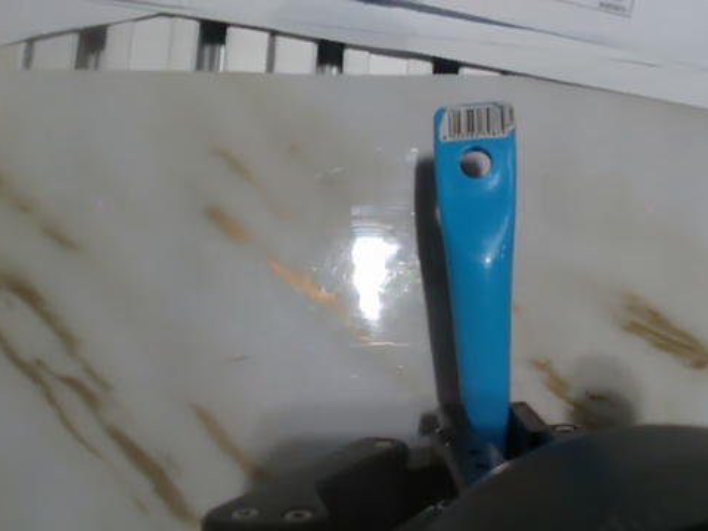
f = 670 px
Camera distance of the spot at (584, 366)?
0.243m
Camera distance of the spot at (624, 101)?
0.258m
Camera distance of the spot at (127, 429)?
0.235m
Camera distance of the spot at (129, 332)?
0.240m
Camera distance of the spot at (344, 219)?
0.247m
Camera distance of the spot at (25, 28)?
0.253m
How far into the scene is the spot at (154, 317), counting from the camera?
0.241m
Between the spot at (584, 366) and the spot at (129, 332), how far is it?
0.165m
